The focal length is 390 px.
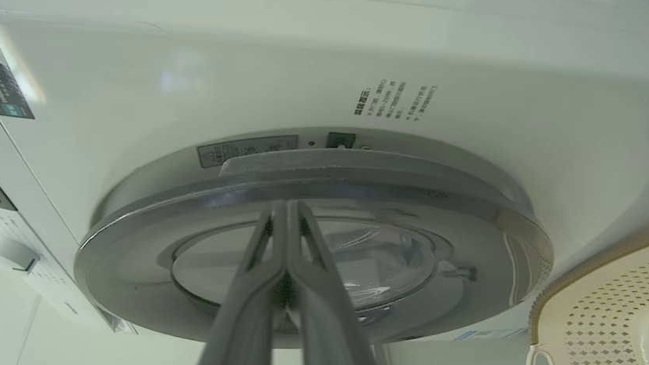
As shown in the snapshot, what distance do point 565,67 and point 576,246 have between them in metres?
0.23

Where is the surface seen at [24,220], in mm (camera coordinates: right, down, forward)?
(-280, 35, 319)

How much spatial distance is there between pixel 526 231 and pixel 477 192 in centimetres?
6.6

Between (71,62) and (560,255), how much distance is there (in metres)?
0.45

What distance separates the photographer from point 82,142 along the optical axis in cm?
25.0

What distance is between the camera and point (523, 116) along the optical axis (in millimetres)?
261

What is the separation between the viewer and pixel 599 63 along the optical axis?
9.26 inches

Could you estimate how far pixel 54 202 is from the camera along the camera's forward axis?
0.30m

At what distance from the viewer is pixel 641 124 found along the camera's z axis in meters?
0.27

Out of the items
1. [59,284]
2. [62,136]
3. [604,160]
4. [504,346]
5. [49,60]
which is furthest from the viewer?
[504,346]

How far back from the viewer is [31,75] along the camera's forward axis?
0.673ft

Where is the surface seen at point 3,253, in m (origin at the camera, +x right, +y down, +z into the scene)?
(-0.321, 0.070, 0.335)

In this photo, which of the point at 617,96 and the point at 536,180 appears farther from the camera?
the point at 536,180

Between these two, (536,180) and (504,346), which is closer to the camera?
(536,180)

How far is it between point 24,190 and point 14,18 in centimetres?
16.9

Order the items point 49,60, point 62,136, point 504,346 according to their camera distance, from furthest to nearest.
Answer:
1. point 504,346
2. point 62,136
3. point 49,60

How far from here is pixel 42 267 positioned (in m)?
0.39

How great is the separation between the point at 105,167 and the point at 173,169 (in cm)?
6.0

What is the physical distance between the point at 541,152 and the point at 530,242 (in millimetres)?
71

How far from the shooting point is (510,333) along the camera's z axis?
0.67 metres

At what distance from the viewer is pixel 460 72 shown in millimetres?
225

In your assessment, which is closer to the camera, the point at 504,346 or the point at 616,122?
the point at 616,122

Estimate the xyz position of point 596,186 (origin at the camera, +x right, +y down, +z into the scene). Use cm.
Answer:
(20.9, 0.4, 32.0)
